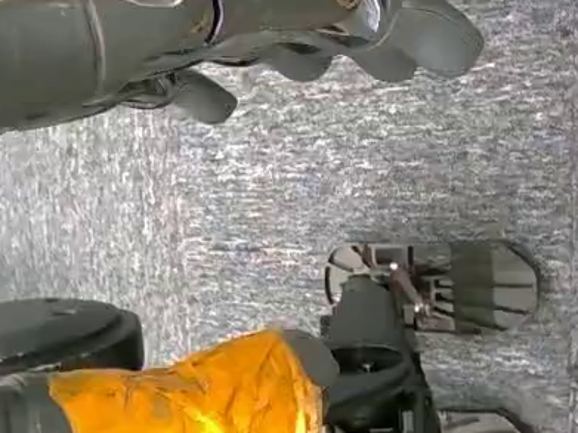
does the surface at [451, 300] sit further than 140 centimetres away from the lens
No
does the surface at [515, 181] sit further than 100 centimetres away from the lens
No
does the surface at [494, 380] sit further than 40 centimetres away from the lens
Yes
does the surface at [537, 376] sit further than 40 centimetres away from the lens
Yes
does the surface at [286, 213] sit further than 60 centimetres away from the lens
Yes
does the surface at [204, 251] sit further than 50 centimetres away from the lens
Yes
